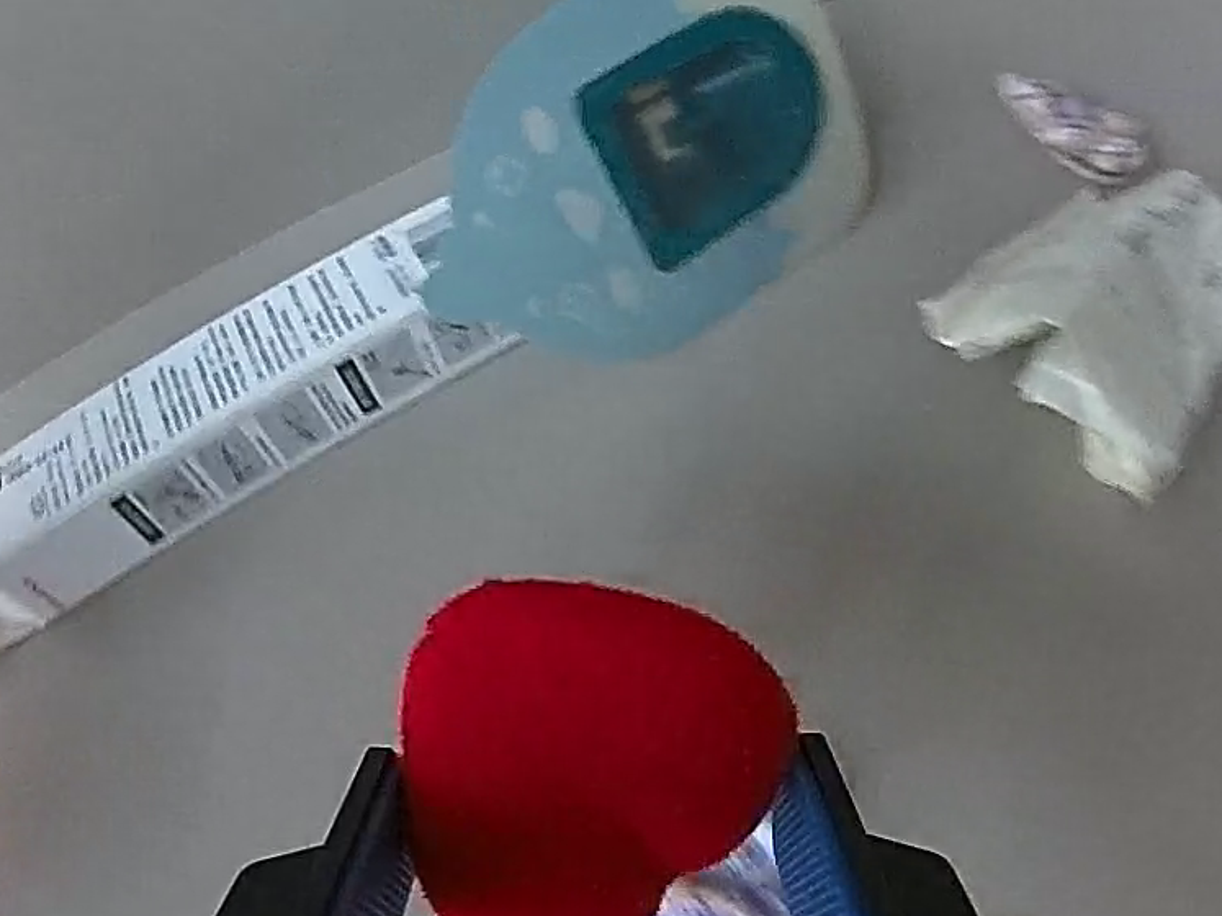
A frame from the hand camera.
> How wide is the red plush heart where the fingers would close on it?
0.045 meters
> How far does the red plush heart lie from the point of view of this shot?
0.107 meters
